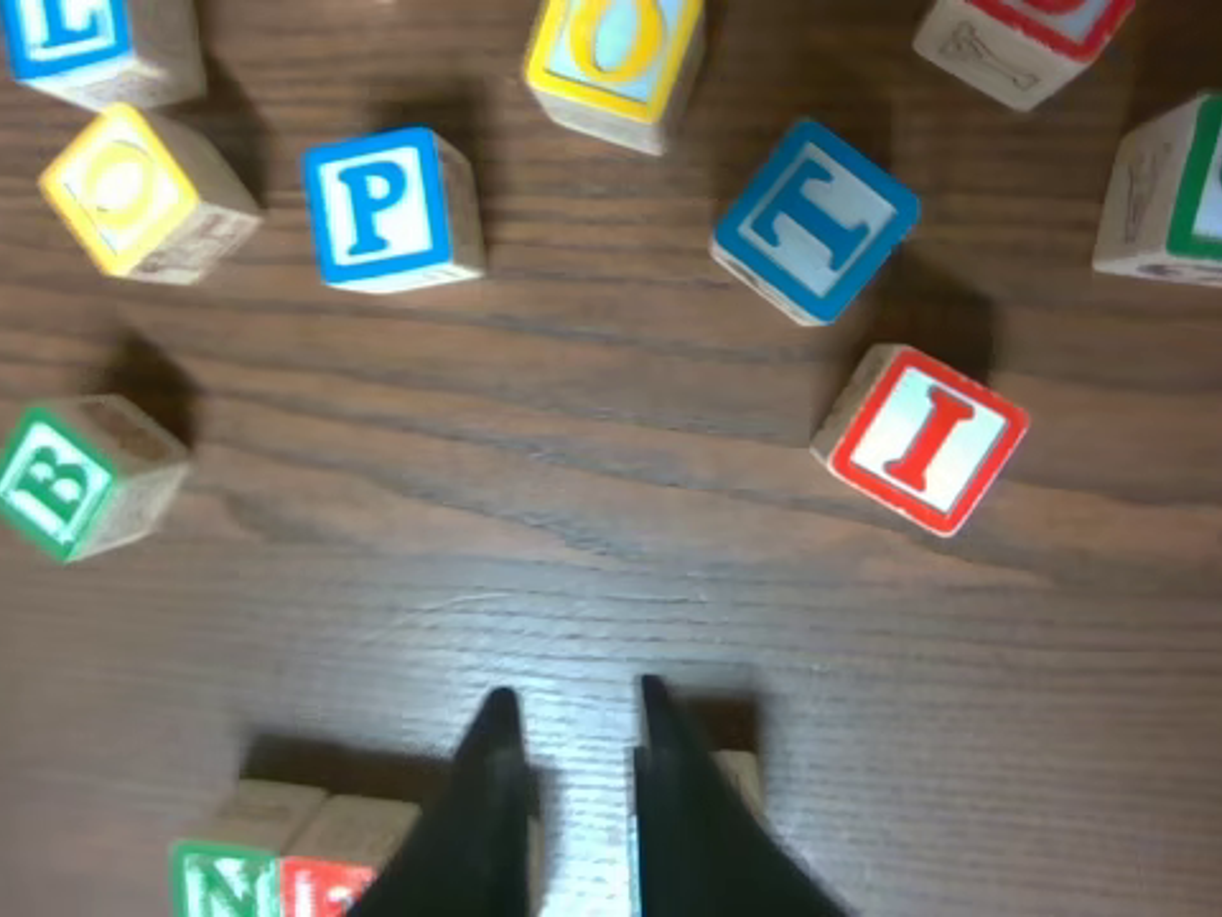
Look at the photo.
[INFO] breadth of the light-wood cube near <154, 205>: 3.9 cm
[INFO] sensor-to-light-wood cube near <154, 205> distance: 18.7 cm
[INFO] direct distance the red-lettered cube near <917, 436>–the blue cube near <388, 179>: 12.3 cm
